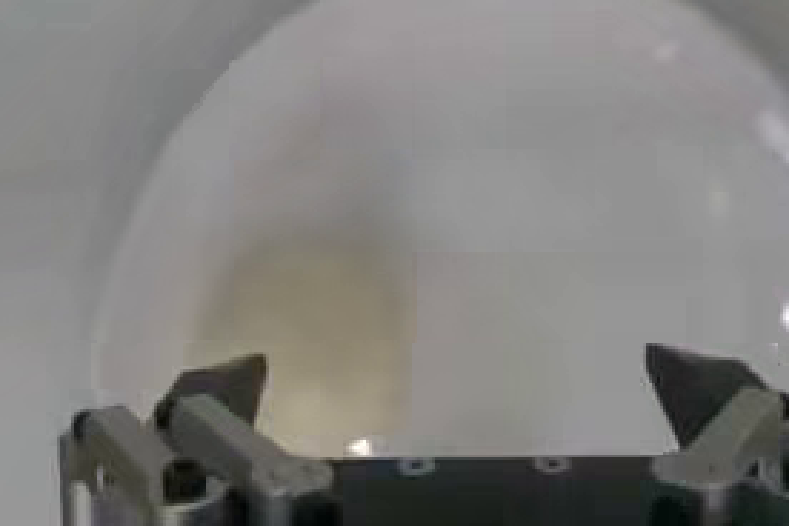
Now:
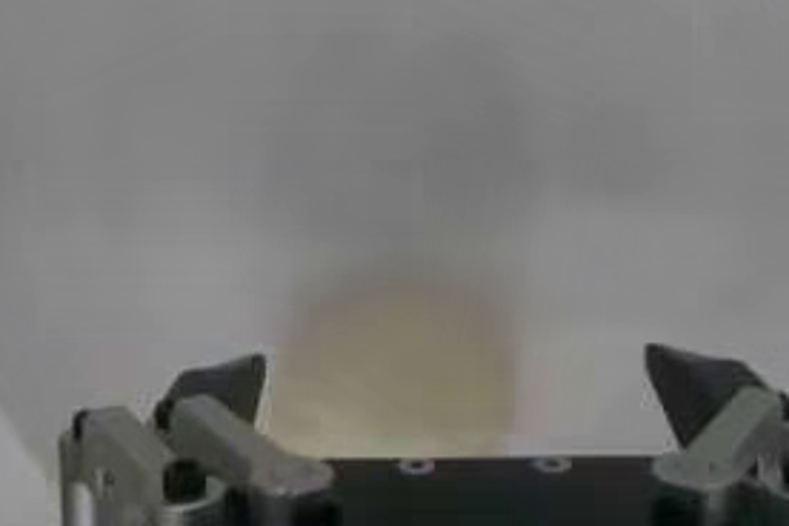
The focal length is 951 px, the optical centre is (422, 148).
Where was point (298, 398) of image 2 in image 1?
out of view
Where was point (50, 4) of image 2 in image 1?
[196, 256]
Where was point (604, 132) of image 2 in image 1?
[616, 354]
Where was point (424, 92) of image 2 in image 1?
[476, 322]
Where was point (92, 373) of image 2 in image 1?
out of view
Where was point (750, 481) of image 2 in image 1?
on the gripper
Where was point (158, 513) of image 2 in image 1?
on the gripper
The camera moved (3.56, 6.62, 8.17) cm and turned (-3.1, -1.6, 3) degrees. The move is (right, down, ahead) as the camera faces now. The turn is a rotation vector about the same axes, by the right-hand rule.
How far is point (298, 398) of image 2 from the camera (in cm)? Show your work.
In image 1: out of view, so can't triangulate
Depth ≈ 30.7 cm
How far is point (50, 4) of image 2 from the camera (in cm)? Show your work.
In image 1: (196, 256)
Lens distortion: small
Corrected for the turn = (196, 256) rotated by (3.1, 1.6, -3) degrees = (229, 215)
Shift in y = 215 - 4 = 211 px
Pixels from centre = 215 - 148 = 67 px
Depth = (focal length * move down - pixels from centre * move ahead) / shift = (951 * 6.62 - 67 * 8.17) / 211 = (6295.62 - 547.39) / 211 = 5748.23 / 211 = 27.2 cm
